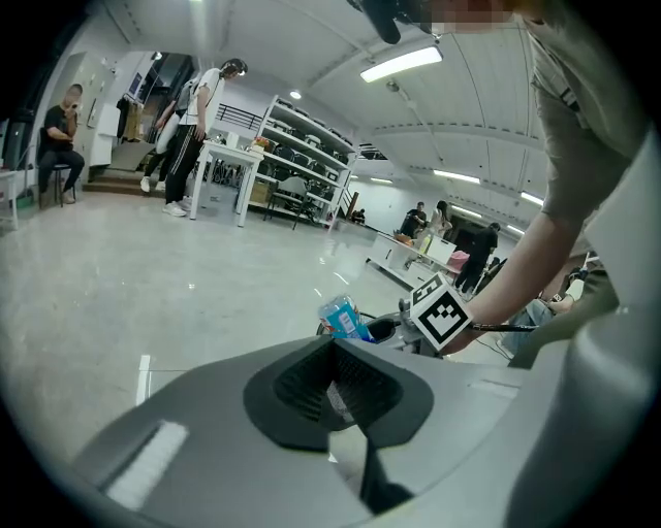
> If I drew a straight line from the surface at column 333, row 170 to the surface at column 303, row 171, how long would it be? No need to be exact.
0.7 m
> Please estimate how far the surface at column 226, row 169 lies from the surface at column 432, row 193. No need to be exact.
6.0 m
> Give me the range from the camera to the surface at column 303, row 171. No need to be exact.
2.7 m
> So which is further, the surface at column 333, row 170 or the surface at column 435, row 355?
The surface at column 333, row 170
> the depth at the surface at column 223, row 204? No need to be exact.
2.0 m
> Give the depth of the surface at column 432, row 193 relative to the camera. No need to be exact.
4.5 m
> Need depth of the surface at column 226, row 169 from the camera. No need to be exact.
2.9 m
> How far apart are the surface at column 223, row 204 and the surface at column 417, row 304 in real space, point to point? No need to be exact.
2.7 m
